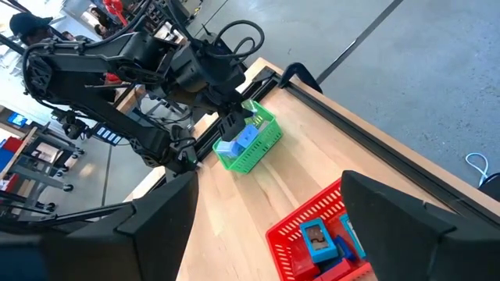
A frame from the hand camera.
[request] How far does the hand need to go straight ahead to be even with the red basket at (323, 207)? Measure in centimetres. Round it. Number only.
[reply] 22
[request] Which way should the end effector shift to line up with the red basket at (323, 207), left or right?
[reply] right
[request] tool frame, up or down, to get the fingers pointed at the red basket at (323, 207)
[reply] down
